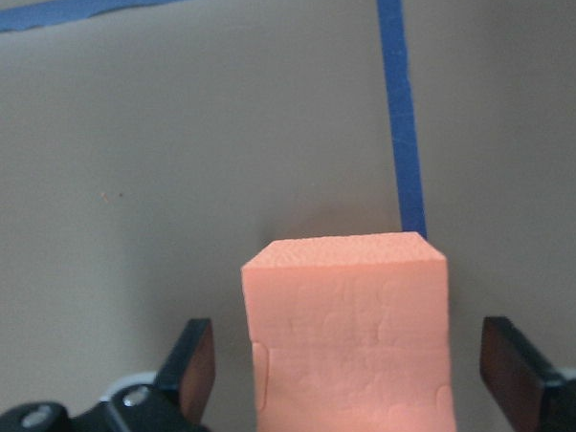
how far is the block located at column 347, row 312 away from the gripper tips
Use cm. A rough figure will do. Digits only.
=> 3
